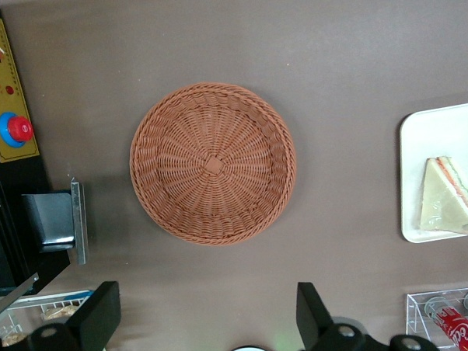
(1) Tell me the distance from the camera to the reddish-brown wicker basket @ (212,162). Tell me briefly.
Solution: Its depth is about 56.9cm.
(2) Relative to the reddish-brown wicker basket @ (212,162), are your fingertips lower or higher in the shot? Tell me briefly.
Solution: In the shot, the fingertips appear lower than the reddish-brown wicker basket @ (212,162).
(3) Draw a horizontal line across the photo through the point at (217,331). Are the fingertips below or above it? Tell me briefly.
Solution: In the photo, the fingertips are above the point at (217,331).
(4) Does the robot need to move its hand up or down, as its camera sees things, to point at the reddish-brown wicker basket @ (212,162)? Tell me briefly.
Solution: The answer is up.
